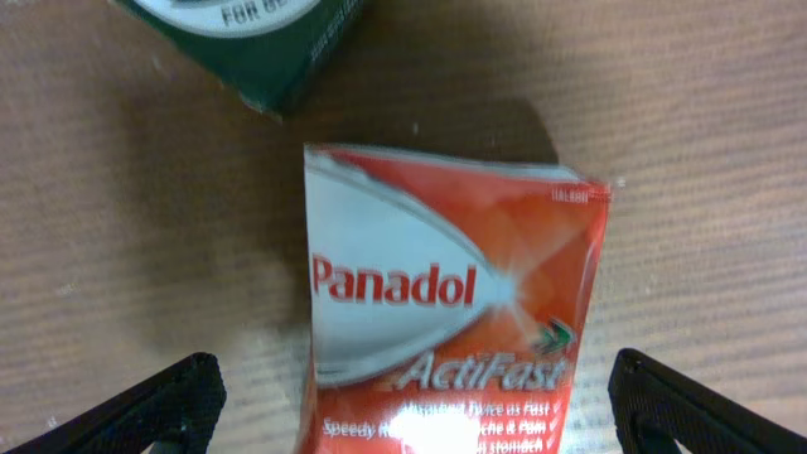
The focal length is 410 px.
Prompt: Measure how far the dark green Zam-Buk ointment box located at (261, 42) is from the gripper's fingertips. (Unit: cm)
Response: 8.0 centimetres.

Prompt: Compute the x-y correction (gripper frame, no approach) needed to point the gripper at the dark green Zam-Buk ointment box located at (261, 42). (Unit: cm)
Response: Left 3.1 centimetres, then up 7.0 centimetres.

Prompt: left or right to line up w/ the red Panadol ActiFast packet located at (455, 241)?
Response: right

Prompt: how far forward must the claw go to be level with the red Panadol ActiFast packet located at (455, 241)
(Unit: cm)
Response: Approximately 0.8 centimetres.

